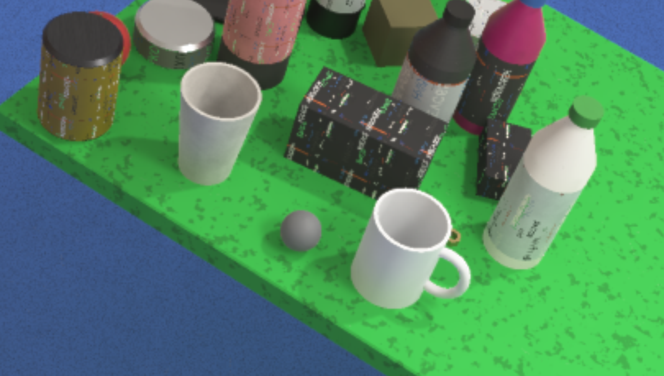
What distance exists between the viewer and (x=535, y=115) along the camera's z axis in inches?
53.71

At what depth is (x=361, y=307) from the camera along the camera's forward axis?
1.13 m

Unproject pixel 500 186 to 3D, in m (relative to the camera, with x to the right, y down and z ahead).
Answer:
(0.177, -0.002, 1.246)

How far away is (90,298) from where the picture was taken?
185.3 cm

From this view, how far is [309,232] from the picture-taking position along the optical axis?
113.2 cm

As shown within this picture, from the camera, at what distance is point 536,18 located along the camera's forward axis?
1216 mm

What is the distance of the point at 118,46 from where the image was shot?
112.7cm

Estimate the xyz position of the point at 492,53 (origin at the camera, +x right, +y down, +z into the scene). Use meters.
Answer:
(0.167, -0.140, 1.240)

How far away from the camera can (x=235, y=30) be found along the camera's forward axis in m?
1.24

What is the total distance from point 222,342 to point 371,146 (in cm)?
76.1

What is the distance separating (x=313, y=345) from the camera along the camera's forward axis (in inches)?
74.33

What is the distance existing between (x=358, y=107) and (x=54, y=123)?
0.29 metres

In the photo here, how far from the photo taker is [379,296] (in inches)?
44.42

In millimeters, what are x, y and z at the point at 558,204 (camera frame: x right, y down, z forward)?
(215, 16, 1131)
